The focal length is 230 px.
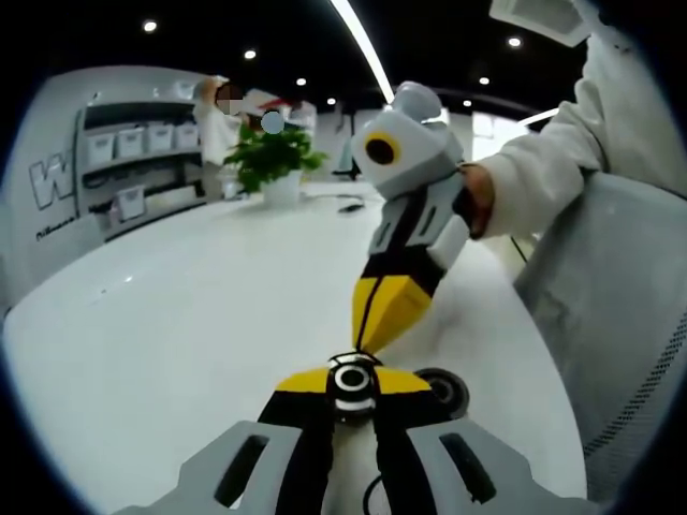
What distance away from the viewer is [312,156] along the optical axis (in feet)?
2.274

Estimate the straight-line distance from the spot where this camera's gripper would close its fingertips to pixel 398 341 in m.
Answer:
0.070

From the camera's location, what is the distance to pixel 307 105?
3.788 m

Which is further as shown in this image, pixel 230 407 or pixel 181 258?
pixel 181 258

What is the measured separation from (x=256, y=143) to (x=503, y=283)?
0.751m

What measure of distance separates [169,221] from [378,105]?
5025mm

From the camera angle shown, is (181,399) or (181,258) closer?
(181,399)

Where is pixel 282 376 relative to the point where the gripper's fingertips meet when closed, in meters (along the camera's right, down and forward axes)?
(-0.049, 0.020, 0.026)

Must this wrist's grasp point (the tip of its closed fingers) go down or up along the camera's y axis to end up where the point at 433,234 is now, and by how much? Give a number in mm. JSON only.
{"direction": "up", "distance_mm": 77}

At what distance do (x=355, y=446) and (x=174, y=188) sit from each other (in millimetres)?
2903

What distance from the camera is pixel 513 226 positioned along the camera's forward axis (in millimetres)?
187

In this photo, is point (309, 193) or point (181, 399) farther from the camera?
point (309, 193)

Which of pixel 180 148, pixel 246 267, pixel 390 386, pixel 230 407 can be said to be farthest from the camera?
pixel 180 148

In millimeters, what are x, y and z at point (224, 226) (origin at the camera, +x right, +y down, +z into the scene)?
(-320, -93, 531)

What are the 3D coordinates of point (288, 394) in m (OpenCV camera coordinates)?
(-0.024, 0.054, 0.080)

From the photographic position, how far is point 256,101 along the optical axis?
2827 mm

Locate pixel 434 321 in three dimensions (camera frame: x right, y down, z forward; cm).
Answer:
(7.9, 5.4, 19.6)

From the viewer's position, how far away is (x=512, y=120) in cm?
340.5

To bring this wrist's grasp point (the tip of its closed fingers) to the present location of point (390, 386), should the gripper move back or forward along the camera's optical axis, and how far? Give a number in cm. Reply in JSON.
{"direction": "back", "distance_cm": 2.9}

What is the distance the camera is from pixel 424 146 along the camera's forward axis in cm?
14.2

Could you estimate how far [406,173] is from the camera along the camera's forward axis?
16.5 cm

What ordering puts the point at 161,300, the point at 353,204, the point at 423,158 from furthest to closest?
1. the point at 353,204
2. the point at 161,300
3. the point at 423,158

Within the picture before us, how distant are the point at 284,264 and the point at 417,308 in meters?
0.219

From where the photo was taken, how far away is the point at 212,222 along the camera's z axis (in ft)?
1.934

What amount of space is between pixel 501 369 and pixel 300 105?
4753 mm

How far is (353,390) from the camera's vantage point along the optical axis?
0.097 m

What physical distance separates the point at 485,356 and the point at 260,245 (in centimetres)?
37.7
